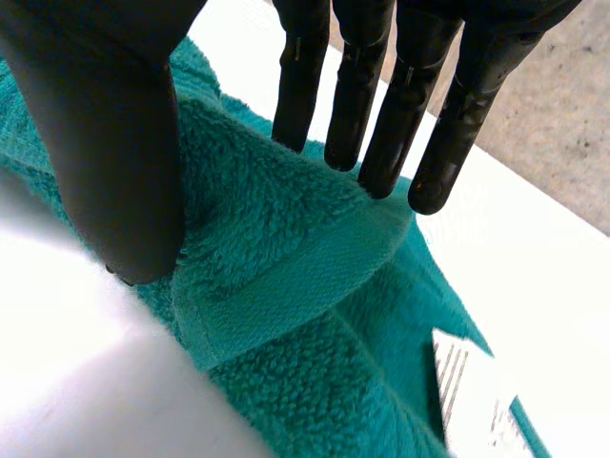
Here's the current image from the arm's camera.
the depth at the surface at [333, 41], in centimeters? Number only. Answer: 69.9
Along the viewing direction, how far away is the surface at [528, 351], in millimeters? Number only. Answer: 186
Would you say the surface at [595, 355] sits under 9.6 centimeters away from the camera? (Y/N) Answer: N
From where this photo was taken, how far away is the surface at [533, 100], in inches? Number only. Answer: 20.3
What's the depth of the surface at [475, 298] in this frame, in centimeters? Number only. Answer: 20.4
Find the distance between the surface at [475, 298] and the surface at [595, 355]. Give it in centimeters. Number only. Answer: 8.1
